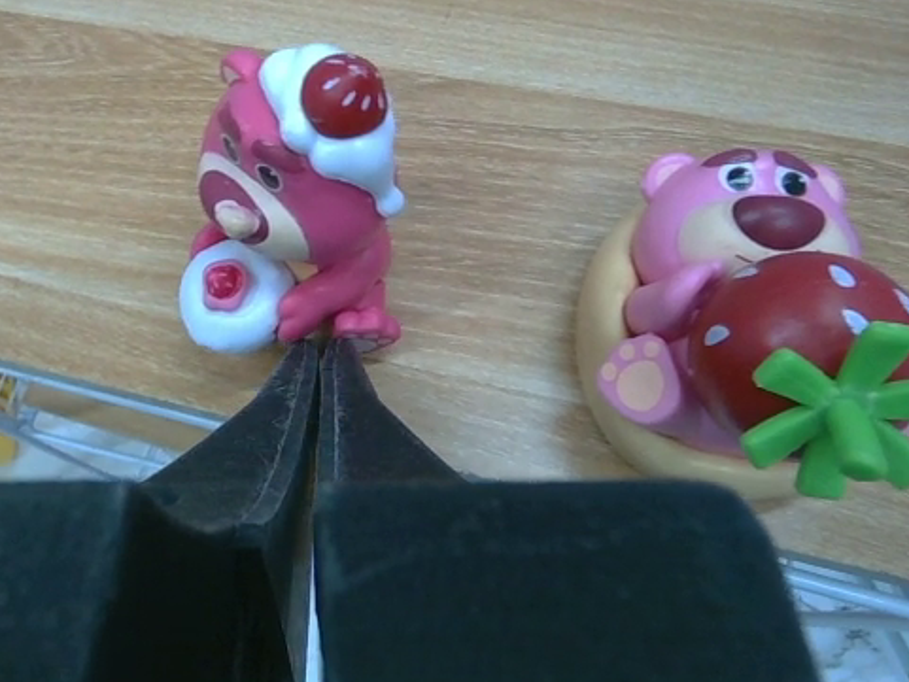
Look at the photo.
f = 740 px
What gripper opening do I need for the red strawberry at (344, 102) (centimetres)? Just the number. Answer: 1.2
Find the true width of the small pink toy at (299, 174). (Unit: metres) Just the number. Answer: 0.035
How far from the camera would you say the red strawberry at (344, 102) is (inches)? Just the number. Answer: 4.2
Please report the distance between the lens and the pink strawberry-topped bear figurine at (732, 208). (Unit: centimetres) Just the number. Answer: 12.2
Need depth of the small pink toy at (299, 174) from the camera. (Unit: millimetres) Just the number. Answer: 116
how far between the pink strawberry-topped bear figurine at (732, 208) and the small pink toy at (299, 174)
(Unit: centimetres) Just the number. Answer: 7.1
